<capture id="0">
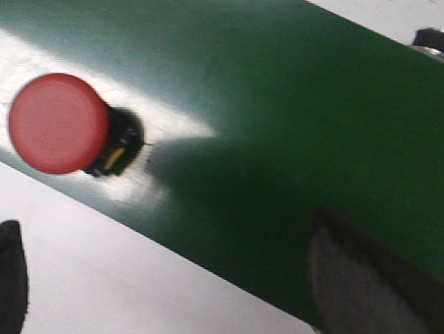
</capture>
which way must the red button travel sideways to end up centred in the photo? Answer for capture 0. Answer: Right.
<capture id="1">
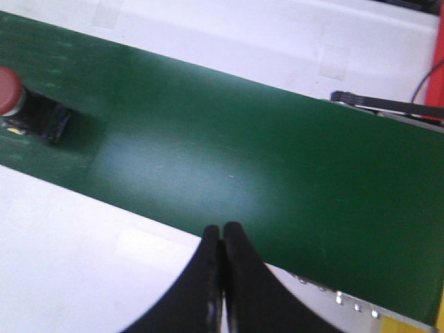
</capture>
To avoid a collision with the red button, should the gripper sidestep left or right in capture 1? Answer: Right.
